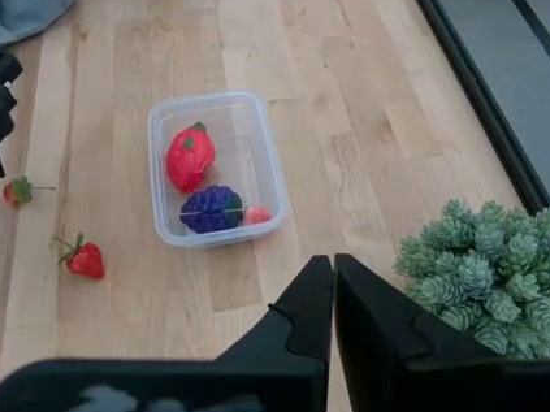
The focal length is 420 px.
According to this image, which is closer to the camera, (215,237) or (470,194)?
(215,237)

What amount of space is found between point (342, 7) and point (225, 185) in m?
0.345

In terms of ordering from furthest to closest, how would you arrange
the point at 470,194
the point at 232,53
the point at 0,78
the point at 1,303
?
the point at 232,53 > the point at 470,194 > the point at 1,303 > the point at 0,78

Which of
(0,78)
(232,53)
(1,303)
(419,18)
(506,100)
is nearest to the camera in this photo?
(0,78)

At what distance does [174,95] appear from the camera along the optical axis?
524 millimetres

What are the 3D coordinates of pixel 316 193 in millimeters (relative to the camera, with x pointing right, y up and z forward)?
(46, 14, 459)

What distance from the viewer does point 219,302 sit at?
40.1 centimetres

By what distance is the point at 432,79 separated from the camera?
1.775 ft

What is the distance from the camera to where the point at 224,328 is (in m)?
0.390

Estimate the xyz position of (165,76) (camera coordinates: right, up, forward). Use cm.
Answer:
(-13.9, 16.6, 53.9)

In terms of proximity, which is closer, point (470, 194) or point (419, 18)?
point (470, 194)

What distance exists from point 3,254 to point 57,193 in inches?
3.11

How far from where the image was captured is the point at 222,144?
1.597ft

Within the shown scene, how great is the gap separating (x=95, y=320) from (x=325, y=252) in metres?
0.226

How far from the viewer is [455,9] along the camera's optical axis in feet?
6.305

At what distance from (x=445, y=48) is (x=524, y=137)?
1231 millimetres

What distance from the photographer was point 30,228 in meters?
0.436

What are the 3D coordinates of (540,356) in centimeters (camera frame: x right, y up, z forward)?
(17.9, -10.2, 27.8)

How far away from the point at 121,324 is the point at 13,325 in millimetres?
98

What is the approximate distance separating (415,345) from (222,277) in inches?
14.29

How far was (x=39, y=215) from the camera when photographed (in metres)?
0.443

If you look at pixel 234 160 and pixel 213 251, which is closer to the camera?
pixel 213 251

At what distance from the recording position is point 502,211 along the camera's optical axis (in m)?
0.321
